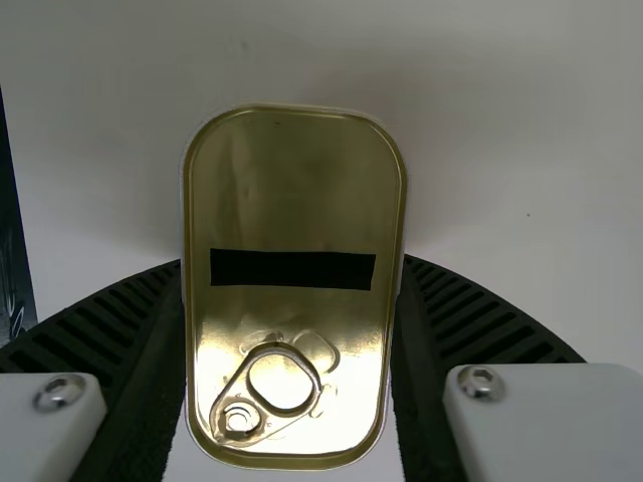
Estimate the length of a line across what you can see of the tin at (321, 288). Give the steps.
Actual size ≈ 5.8 cm
Edge pixels: (183, 287), (398, 289)
Apparent size = sqrt((398 - 183)^2 + (289 - 287)^2) = 215 px
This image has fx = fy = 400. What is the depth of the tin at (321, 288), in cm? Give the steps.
Depth = focal length * actual size / apparent size = 400 * 5.8 / 215 = 10.8 cm
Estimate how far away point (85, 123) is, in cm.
13.7
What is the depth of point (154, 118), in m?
0.138
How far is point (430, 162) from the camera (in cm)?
14.6
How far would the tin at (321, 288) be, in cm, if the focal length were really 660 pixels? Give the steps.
Depth = focal length * actual size / apparent size = 660 * 5.8 / 215 = 17.8 cm
